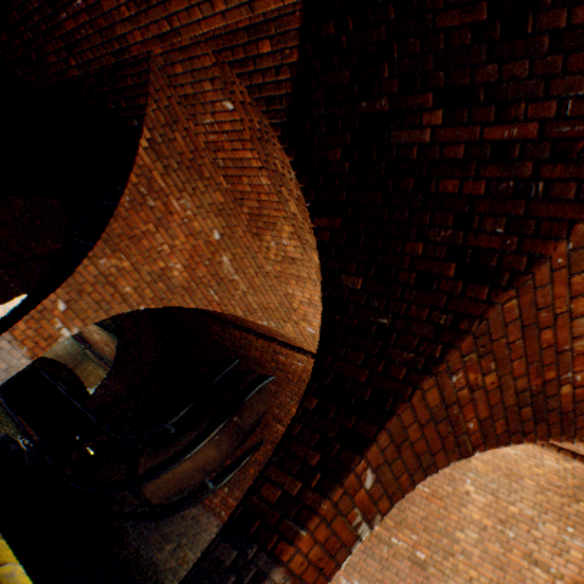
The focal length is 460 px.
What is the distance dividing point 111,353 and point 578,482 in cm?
2334

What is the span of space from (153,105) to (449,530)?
6.39 meters

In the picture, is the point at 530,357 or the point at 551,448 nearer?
the point at 530,357

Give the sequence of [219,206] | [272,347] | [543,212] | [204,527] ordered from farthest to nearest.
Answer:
[204,527] > [272,347] > [219,206] > [543,212]

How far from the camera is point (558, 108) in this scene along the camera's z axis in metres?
2.12

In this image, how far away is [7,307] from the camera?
23.6 m

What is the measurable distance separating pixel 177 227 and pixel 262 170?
1.82 meters

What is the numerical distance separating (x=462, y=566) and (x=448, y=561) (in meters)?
0.21

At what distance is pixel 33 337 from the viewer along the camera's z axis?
6.06 meters

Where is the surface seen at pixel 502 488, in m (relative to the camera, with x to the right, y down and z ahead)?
(2.68, 2.50, 5.37)

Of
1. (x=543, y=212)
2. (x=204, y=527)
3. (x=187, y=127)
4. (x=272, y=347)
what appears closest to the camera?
(x=543, y=212)

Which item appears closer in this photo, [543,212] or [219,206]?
[543,212]

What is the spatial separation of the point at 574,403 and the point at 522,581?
3898mm

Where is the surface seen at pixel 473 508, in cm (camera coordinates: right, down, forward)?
(247, 294, 575)

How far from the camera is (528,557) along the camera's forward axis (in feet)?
17.0

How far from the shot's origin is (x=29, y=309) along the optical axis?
606 centimetres

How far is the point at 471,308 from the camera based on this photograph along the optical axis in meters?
2.40

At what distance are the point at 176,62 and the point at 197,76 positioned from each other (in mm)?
260

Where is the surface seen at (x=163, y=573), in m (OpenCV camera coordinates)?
(-2.25, 5.05, 8.19)

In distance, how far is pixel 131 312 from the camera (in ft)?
39.1

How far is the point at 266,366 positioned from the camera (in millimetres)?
8752

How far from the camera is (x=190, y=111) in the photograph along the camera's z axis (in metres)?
4.82

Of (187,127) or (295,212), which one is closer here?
(295,212)
